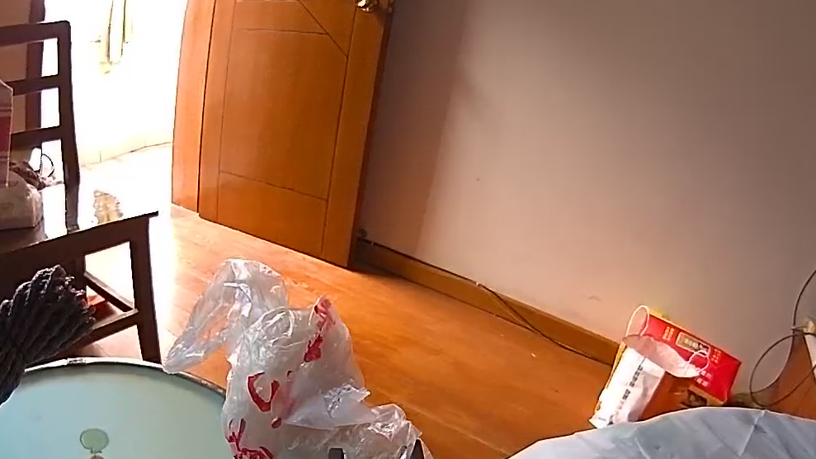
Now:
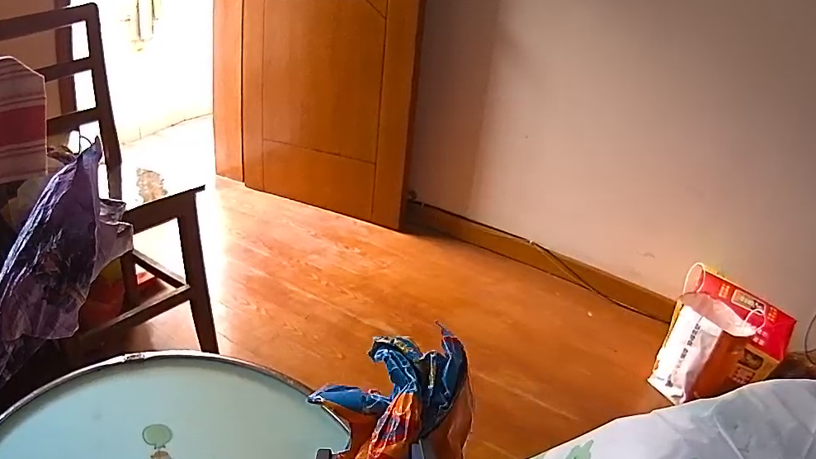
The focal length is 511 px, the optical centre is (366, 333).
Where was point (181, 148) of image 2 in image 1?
[139, 174]
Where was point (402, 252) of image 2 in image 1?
[348, 289]
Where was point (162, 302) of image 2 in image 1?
[109, 325]
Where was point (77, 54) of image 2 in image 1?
[47, 70]
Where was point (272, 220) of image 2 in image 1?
[223, 251]
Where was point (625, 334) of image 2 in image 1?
[568, 375]
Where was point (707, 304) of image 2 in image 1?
[651, 346]
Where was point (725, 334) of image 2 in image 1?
[668, 375]
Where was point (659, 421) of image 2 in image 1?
[580, 442]
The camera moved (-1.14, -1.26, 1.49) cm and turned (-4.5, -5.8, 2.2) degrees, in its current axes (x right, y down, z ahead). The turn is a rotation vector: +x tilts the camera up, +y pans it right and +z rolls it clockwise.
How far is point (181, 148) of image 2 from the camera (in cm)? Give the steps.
Match in image 1: (139, 174)
Lens distortion: too large to triangulate
Depth by eye ≈ 275.4 cm
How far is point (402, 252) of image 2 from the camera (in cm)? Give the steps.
Match in image 1: (348, 289)
Lens distortion: small
Corrected for the turn = (348, 289) rotated by (4.5, 5.8, -2.2) degrees = (397, 248)
Disparity in x = 397 - 402 = -5 px, too small to triangulate
Depth by eye ≈ 172.4 cm
